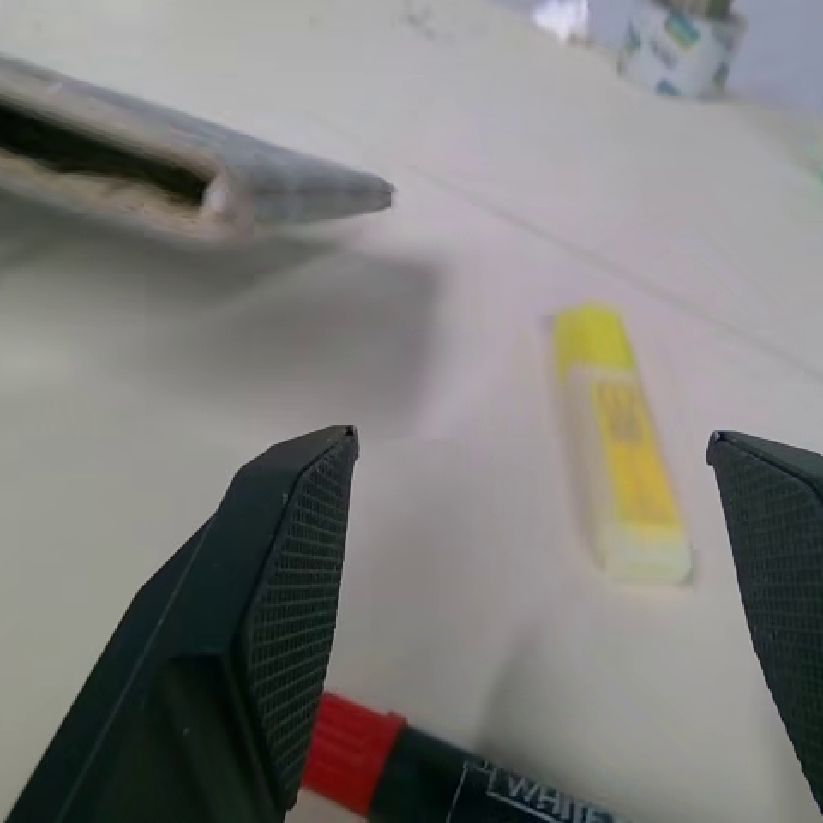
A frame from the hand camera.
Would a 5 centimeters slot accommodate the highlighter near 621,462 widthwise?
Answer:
Yes
